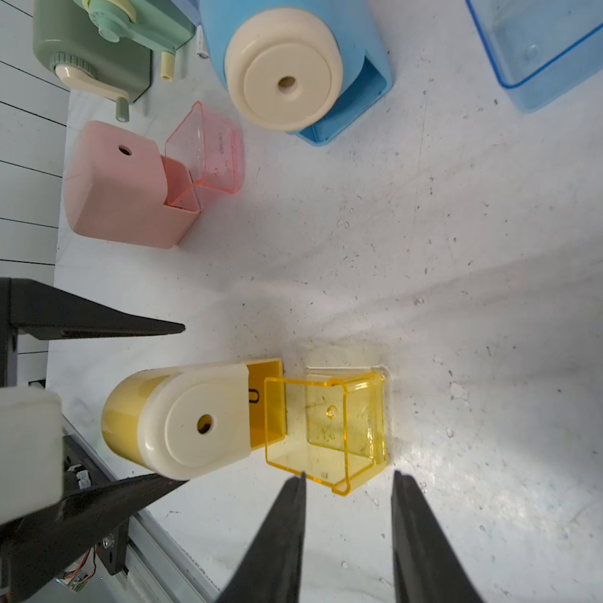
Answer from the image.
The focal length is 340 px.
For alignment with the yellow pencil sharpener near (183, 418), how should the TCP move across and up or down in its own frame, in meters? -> It's 0.076 m to the left and 0.025 m down.
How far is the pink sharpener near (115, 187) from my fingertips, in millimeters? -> Looks like 241 mm.
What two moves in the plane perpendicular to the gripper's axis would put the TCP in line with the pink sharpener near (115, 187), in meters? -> To line the gripper up with the pink sharpener near (115, 187) in its own frame, it should move 0.160 m to the left and 0.050 m up.
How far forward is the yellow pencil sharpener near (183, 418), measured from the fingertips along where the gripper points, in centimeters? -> I'd say 5.2 cm.
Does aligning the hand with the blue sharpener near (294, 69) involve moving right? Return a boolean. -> False
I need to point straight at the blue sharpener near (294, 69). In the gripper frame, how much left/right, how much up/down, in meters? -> In gripper coordinates, pointing the fingers straight at the blue sharpener near (294, 69) calls for a shift of 0.024 m to the left and 0.105 m up.
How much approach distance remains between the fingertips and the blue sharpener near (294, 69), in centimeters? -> Approx. 9.8 cm.
